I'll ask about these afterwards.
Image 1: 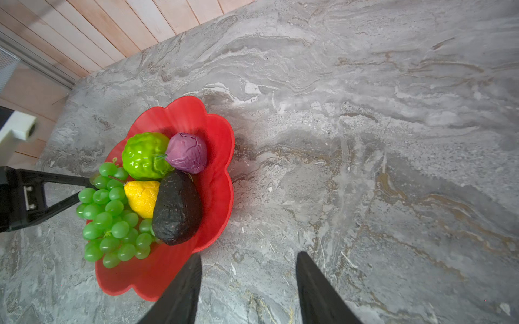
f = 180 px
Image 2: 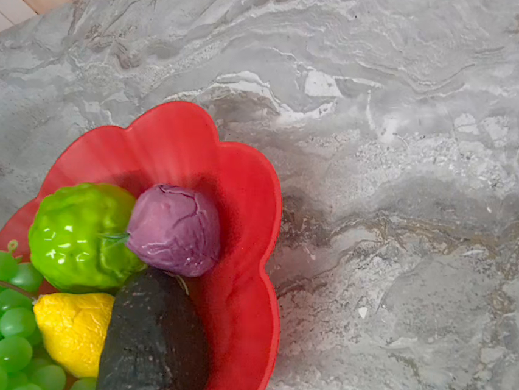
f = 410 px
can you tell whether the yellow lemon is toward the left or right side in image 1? left
